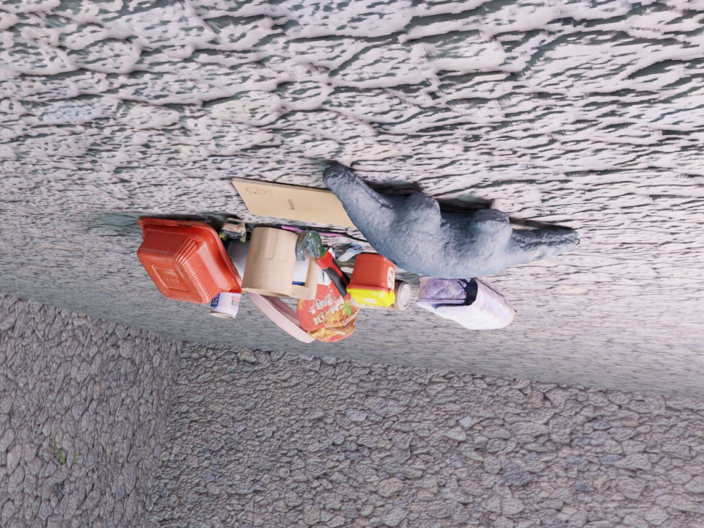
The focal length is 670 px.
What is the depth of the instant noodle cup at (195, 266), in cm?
117.3
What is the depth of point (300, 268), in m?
1.163
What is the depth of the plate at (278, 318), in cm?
150.4
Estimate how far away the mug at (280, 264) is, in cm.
111.6
